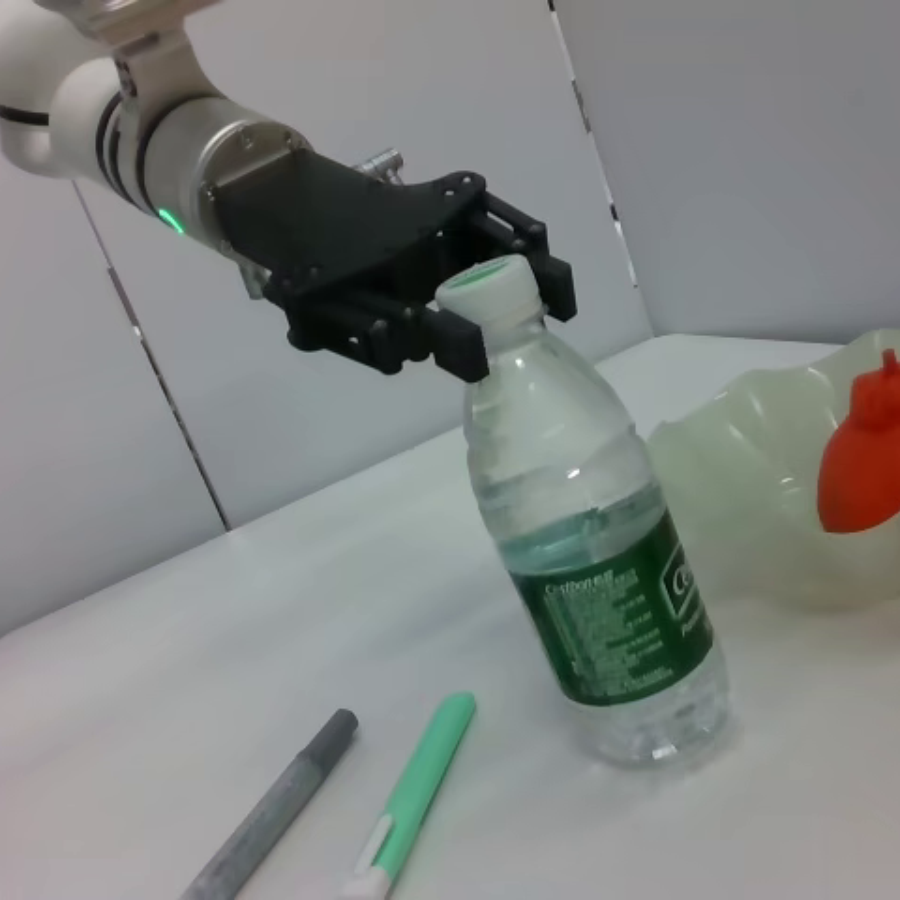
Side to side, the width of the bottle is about 0.057 m.
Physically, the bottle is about 0.184 m in length.
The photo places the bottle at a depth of 0.365 m.
